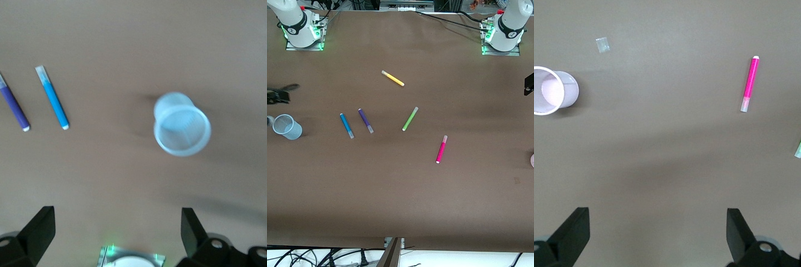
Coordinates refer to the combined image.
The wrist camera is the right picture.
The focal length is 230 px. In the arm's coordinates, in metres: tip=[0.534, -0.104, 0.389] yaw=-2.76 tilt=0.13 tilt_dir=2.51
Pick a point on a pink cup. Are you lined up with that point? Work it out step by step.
Pink cup: pixel (544, 90)
Going straight down, the gripper lands at: (657, 120)
Offset right in the picture: about -0.238 m
Offset up in the picture: about 0.074 m
Picture right, in the arm's axes = (cos(yaw), sin(yaw)) = (cos(-2.76), sin(-2.76)) = (-0.928, -0.372)
Picture up, in the arm's axes = (-sin(yaw), cos(yaw)) = (0.372, -0.928)
Move = offset right * picture right + offset up * picture up = -0.238 * (-0.928, -0.372) + 0.074 * (0.372, -0.928) = (0.248, 0.020) m
Goal = tip + move = (0.534, -0.104) + (0.248, 0.020) = (0.782, -0.084) m
Length of the move = sqrt(0.248^2 + 0.020^2) = 0.249 m
Lined up (within 0.02 m)? 0.249 >= 0.02, so no
